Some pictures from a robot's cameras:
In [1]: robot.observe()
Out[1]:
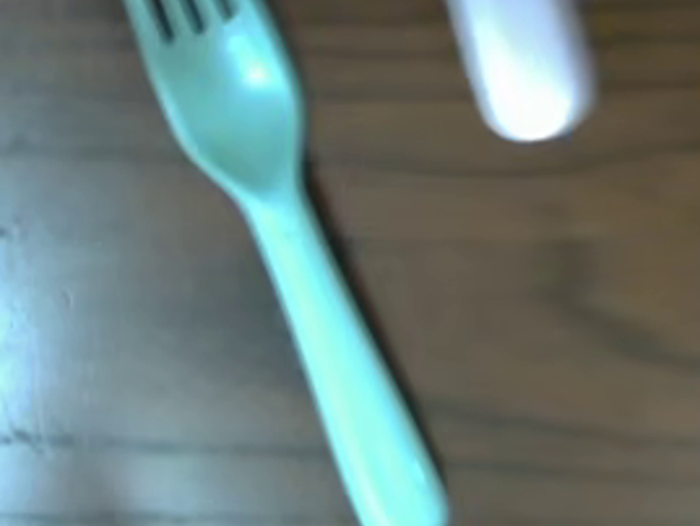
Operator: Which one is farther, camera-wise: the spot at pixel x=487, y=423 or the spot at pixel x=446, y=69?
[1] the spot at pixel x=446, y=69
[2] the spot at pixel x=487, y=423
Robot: [2]
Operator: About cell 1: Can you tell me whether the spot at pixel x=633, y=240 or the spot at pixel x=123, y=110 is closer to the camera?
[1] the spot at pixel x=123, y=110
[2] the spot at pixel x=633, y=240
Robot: [1]
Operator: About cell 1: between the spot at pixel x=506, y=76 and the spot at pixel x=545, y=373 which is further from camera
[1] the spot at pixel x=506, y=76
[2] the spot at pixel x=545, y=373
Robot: [2]
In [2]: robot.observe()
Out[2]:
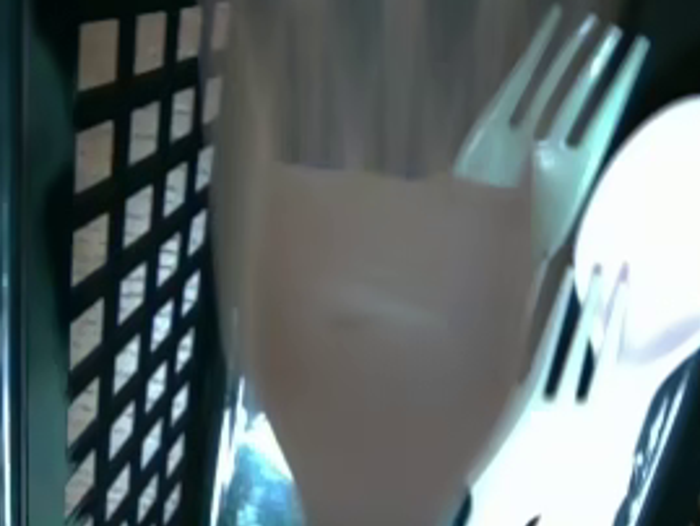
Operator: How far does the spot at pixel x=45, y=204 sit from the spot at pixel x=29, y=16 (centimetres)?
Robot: 2.1 centimetres
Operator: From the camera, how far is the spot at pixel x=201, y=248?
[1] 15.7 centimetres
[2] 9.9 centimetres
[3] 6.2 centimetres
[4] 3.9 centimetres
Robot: [1]
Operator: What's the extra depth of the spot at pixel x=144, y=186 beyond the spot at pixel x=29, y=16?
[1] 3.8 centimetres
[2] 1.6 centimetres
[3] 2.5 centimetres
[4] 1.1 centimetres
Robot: [1]
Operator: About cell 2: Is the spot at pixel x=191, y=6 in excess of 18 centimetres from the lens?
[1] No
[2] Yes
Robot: [1]
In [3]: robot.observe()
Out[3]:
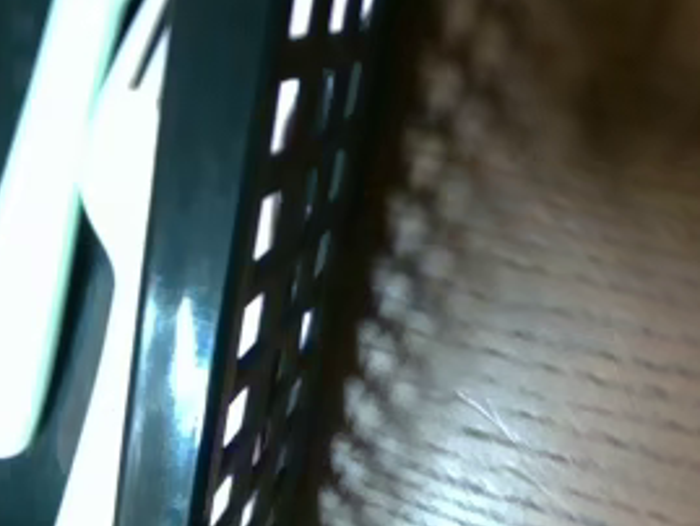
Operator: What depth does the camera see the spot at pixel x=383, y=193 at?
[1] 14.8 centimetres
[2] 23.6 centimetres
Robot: [1]
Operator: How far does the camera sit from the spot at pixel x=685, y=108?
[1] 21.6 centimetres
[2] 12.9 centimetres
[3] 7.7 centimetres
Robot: [2]
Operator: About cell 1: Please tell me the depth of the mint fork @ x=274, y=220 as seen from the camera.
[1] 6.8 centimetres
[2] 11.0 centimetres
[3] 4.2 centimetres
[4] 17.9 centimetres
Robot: [4]
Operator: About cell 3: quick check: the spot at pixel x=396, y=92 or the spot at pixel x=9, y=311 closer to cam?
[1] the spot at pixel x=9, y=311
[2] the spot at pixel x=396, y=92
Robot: [2]
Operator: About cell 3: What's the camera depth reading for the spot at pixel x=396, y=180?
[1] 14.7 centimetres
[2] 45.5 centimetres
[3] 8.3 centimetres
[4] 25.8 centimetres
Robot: [1]
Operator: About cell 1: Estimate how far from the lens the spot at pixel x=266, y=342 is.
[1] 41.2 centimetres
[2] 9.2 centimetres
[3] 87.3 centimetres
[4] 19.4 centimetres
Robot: [4]
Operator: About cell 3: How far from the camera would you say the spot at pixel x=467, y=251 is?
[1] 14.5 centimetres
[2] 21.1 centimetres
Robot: [1]
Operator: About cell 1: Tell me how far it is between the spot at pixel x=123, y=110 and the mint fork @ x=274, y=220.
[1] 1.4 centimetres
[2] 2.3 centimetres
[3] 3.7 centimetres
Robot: [3]
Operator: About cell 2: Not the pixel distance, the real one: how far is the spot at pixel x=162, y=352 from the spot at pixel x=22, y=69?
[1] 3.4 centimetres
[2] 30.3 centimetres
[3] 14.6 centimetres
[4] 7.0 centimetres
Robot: [4]
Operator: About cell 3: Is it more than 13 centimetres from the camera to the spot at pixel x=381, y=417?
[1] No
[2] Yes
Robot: [2]
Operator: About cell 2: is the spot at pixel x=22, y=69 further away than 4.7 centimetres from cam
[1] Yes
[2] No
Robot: [1]
